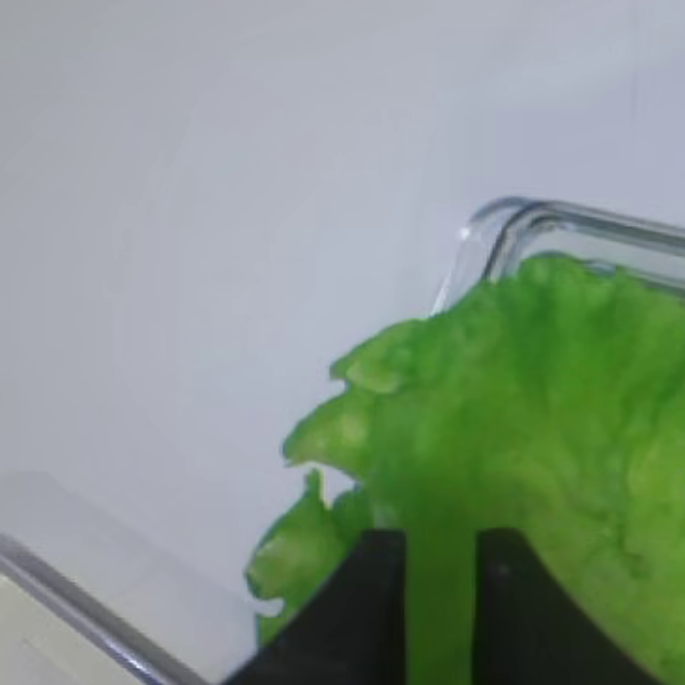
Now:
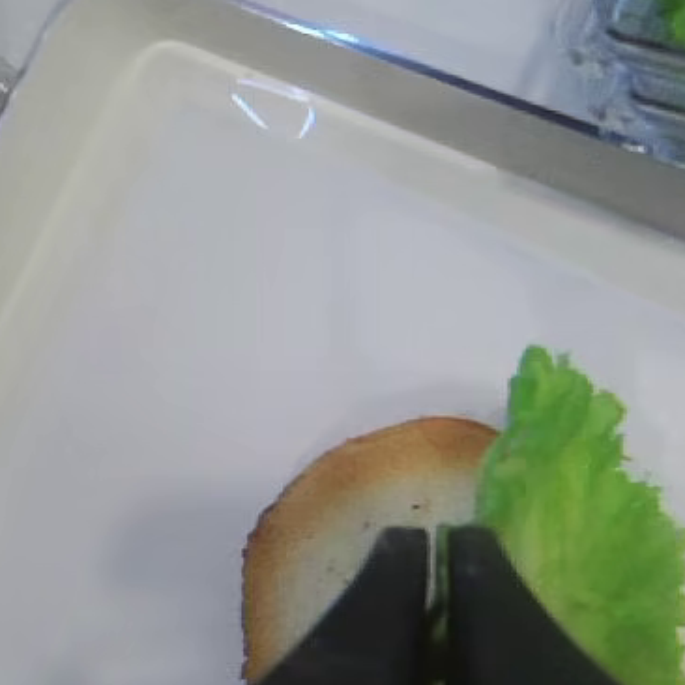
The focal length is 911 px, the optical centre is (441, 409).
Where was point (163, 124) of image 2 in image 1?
[1, 662]
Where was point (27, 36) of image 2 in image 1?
out of view
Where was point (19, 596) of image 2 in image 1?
out of view
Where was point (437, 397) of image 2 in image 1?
out of view
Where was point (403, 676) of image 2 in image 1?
on the gripper
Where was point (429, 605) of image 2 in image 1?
on the gripper
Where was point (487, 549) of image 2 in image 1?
on the gripper
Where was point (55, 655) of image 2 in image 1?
out of view
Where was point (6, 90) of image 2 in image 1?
out of view
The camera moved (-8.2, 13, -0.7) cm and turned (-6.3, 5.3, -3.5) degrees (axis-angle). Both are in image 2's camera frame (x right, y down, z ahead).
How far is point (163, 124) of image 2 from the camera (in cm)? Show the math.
Match in image 1: (1, 662)
Lens distortion: small
With the camera's turn undone = (1, 662) rotated by (6.3, -5.3, 3.5) degrees = (-109, 537)
Disparity in y = 537 - 124 = 413 px
Pixels from centre = 537 - 409 = 128 px
Depth = (focal length * move down - pixels from centre * move ahead) / disparity = (911 * 13 - 128 * (-0.7)) / 413 = (11843 - (-89.6)) / 413 = 11932.6 / 413 = 28.9 cm
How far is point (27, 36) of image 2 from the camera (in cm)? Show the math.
Match in image 1: out of view, so can't triangulate
Depth by eye ~ 32.4 cm
